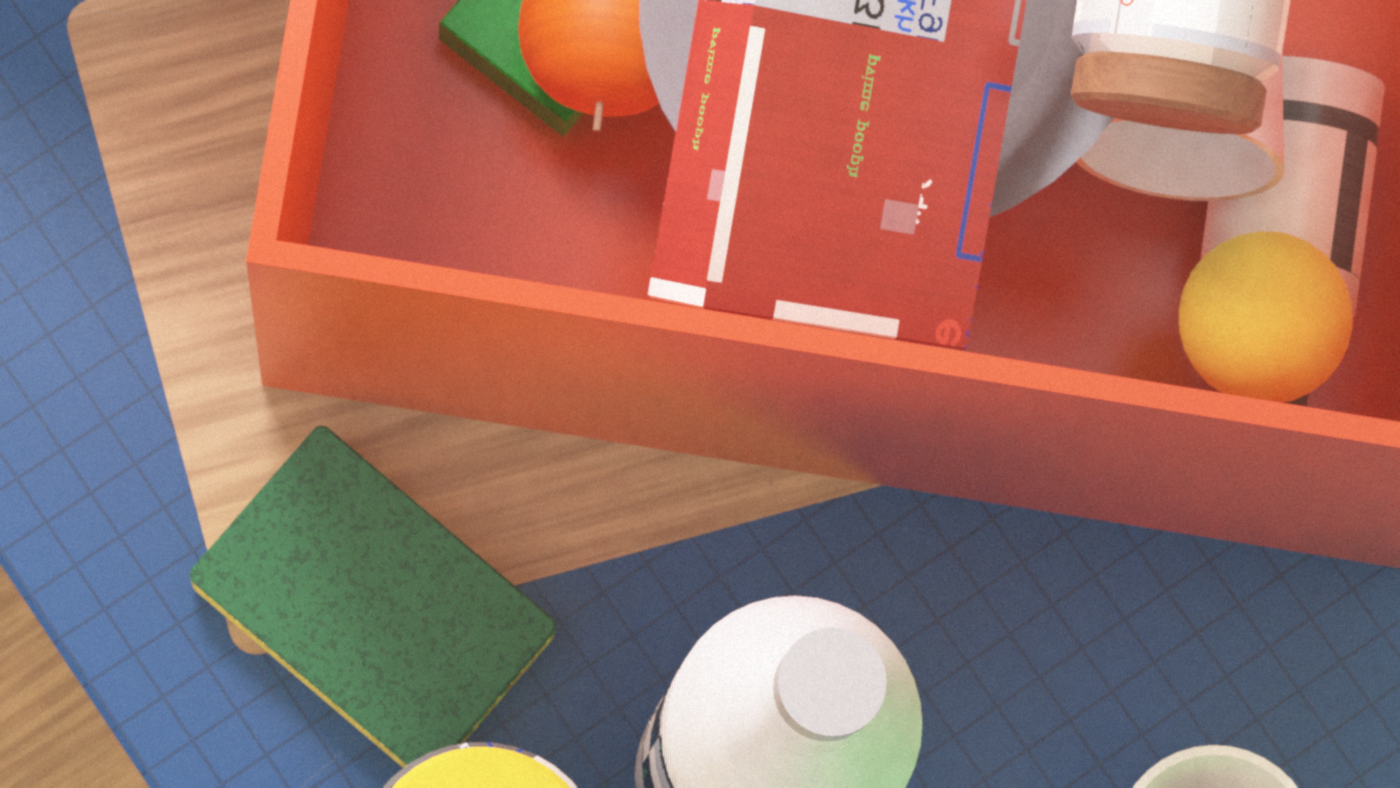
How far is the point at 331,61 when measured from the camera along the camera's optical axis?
1.600 metres

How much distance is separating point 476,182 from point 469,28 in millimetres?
54

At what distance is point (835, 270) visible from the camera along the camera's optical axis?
1.481 metres

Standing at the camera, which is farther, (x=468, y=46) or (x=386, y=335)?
(x=468, y=46)

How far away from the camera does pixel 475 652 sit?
1604 millimetres

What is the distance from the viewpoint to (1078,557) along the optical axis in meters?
1.650

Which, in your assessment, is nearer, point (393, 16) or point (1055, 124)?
point (1055, 124)

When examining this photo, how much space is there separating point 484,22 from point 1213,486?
0.296m

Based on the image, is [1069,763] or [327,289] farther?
[1069,763]

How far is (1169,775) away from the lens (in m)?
1.570

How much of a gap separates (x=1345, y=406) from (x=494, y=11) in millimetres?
321

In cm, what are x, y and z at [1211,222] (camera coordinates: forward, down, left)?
(163.5, -5.8, -17.3)

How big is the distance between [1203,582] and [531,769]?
0.952 ft

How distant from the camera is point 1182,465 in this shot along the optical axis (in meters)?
1.524

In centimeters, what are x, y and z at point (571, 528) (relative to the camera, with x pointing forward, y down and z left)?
(164.0, 4.6, 4.4)

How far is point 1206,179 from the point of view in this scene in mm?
1626

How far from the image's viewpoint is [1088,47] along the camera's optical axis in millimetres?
1492
